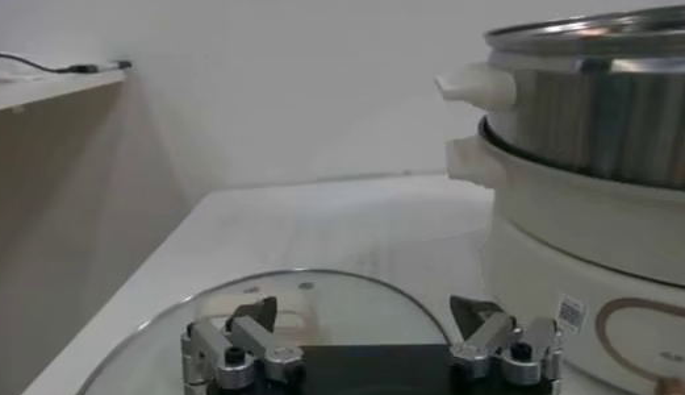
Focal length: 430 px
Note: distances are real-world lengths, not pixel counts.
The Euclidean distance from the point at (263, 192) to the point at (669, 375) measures 55.8cm.
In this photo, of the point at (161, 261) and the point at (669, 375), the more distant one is the point at (161, 261).
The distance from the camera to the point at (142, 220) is 75.2cm.
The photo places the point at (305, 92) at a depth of 66.0cm.
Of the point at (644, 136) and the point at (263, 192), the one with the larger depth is the point at (263, 192).
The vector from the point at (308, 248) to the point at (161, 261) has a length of 17.8cm.
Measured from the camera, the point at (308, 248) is 50.6cm away.
